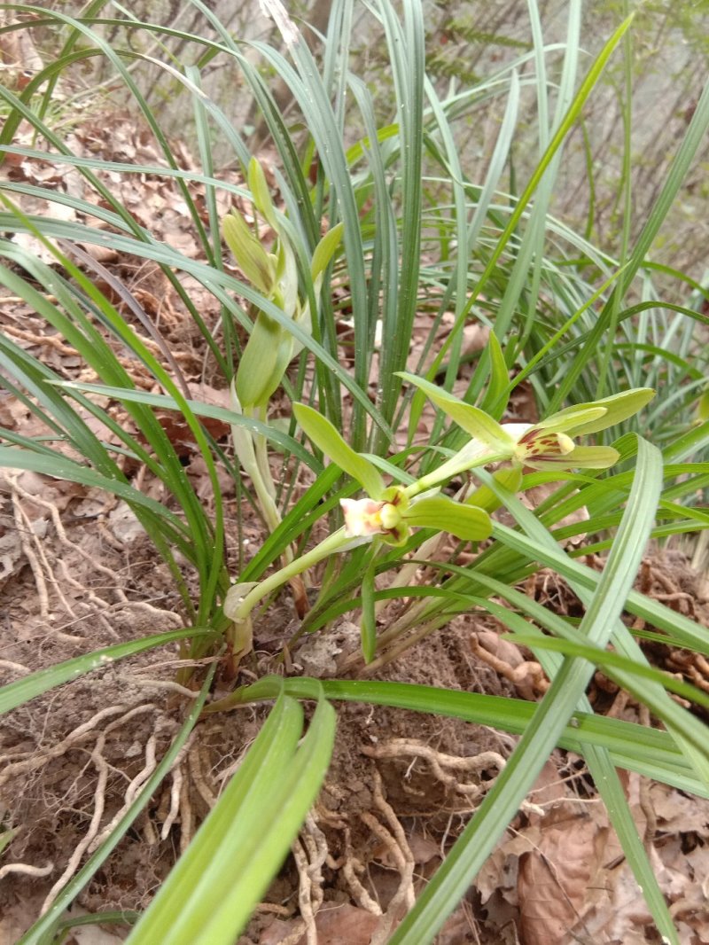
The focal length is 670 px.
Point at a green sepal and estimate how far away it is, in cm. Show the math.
Location: (464, 415)
Edge pixels: (397, 371), (512, 449)
Size in the image = sqrt((512 - 397)^2 + (449 - 371)^2) = 139 px
True size ≈ 3.5 cm
Depth = focal length * true size / size in the image = 670 * 3.5 / 139 = 16.9 cm
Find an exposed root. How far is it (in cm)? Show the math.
Location: (93, 825)
Edge pixels: (43, 914), (104, 732)
Size in the image = sqrt((104 - 43)^2 + (914 - 732)^2) = 192 px
True size ≈ 6.1 cm
Depth = focal length * true size / size in the image = 670 * 6.1 / 192 = 21.3 cm
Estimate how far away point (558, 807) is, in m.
0.296
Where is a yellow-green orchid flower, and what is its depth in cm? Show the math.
Location: (537, 437)
Edge pixels: (407, 380), (654, 395)
Size in the image = sqrt((654 - 407)^2 + (395 - 380)^2) = 247 px
True size ≈ 6.4 cm
Depth = focal length * true size / size in the image = 670 * 6.4 / 247 = 17.4 cm
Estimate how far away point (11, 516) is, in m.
0.293
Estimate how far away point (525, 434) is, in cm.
17.1
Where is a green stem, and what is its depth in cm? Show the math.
Location: (292, 571)
Edge pixels: (231, 618), (345, 534)
Size in the image = sqrt((345 - 231)^2 + (618 - 534)^2) = 142 px
True size ≈ 4.0 cm
Depth = focal length * true size / size in the image = 670 * 4.0 / 142 = 18.9 cm
